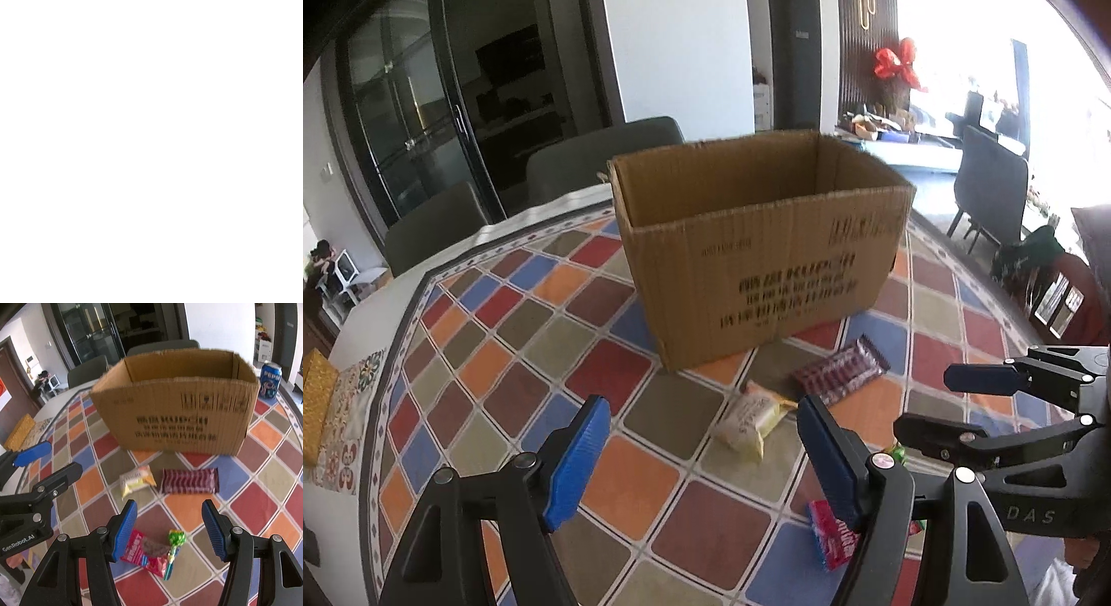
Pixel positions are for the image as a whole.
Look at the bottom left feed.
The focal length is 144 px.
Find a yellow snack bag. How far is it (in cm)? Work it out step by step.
Position in the image: (135, 481)
Edge pixels: (120, 487), (152, 473)
Size in the image = √((152 - 120)² + (487 - 473)²) = 35 px
Physical size ≈ 5.8 cm
Distance = focal length × physical size / size in the image = 144 × 5.8 / 35 = 23.9 cm
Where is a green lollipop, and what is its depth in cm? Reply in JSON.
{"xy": [175, 543], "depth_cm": 17.1}
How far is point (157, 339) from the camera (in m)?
1.947
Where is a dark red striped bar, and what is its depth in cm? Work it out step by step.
Position in the image: (189, 481)
Edge pixels: (162, 481), (218, 480)
Size in the image = √((218 - 162)² + (481 - 480)²) = 56 px
Physical size ≈ 9.2 cm
Distance = focal length × physical size / size in the image = 144 × 9.2 / 56 = 23.7 cm
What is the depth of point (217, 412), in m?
0.164
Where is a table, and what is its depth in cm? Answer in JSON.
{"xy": [271, 475], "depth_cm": 21.1}
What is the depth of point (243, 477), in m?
0.221
